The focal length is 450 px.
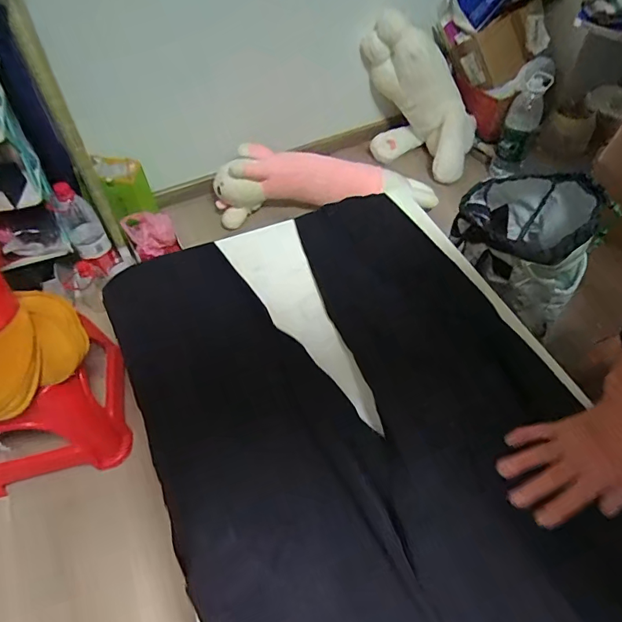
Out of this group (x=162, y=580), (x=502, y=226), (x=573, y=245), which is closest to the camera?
(x=573, y=245)

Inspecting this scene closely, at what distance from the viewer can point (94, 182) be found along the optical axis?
3.806 ft

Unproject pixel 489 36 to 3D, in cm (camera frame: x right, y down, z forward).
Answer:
(57.7, -88.8, 144.8)

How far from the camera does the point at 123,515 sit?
99.4 centimetres

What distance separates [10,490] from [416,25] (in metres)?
1.68

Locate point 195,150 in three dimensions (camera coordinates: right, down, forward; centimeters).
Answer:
(-34.7, -48.2, 134.3)

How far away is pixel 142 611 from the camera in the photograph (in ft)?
2.97

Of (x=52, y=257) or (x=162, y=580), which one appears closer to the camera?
(x=162, y=580)

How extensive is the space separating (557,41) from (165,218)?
135.2 centimetres

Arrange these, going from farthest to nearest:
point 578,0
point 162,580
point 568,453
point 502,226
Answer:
point 578,0 → point 502,226 → point 162,580 → point 568,453

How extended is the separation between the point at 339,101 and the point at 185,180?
0.58 m

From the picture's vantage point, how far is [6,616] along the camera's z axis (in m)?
0.82

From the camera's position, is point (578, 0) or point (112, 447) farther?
point (578, 0)

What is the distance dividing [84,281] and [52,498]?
1.703 ft

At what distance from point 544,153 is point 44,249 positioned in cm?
163.4

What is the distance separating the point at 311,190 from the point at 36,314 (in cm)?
89.4

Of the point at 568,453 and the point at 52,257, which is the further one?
the point at 52,257

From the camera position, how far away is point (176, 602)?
93.4 centimetres

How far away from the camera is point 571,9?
141.0cm

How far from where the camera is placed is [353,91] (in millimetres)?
1536

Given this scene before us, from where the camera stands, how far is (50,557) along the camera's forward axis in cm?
90.3

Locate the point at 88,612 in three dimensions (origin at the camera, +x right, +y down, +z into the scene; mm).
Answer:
(-435, 591, 877)

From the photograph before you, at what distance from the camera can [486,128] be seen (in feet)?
5.11
